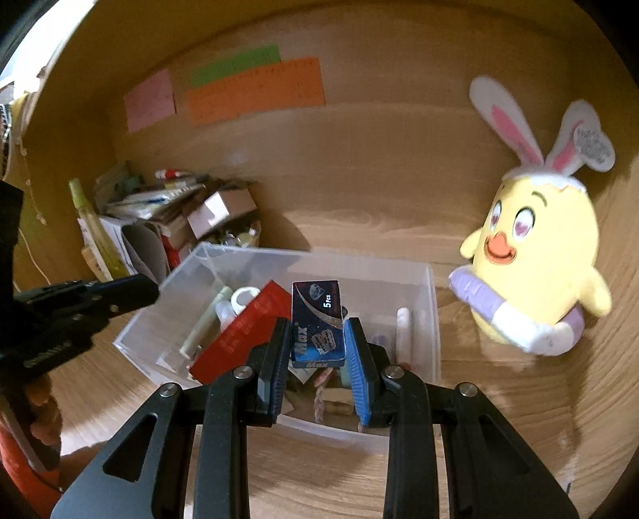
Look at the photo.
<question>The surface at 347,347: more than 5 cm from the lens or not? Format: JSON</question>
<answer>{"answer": true}</answer>
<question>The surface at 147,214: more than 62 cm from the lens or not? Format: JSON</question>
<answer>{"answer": false}</answer>
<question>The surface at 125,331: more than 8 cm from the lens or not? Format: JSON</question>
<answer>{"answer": true}</answer>
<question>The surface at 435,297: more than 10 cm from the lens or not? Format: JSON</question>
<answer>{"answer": true}</answer>
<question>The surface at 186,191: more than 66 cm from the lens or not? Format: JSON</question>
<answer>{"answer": false}</answer>
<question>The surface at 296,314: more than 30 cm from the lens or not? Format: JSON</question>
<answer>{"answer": false}</answer>
